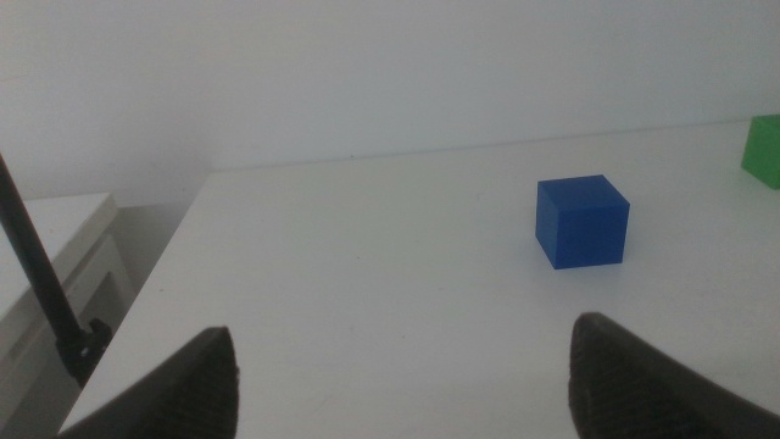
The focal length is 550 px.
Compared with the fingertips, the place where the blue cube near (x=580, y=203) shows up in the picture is higher.
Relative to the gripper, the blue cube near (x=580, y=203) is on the right.
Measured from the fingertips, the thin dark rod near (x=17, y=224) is 0.399 m away.
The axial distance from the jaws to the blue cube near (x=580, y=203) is 0.259 m.
